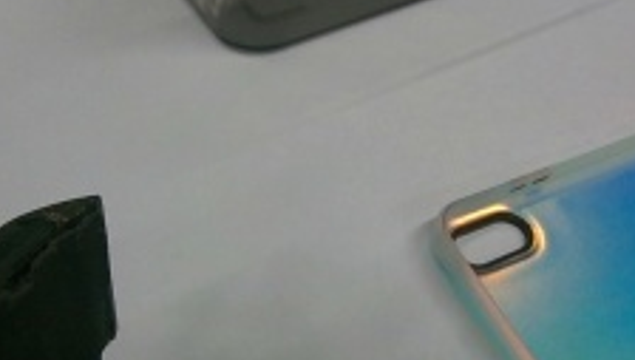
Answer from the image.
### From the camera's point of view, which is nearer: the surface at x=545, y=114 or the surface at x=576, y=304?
surface at x=576, y=304

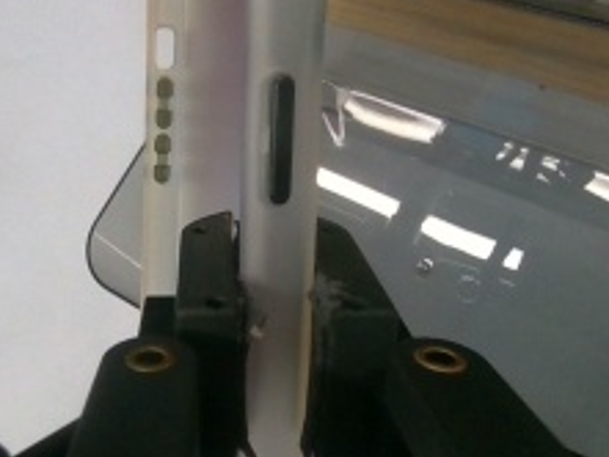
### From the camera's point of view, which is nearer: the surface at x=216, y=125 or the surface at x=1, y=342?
surface at x=216, y=125

